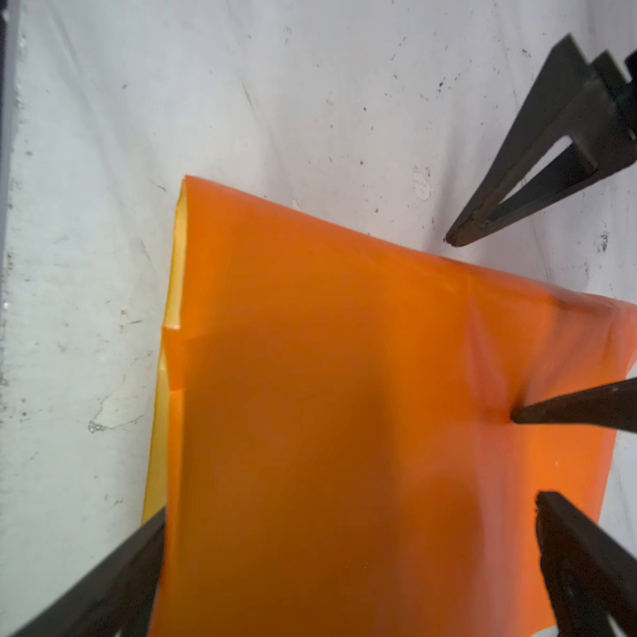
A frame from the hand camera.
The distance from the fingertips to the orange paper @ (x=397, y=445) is three centimetres.
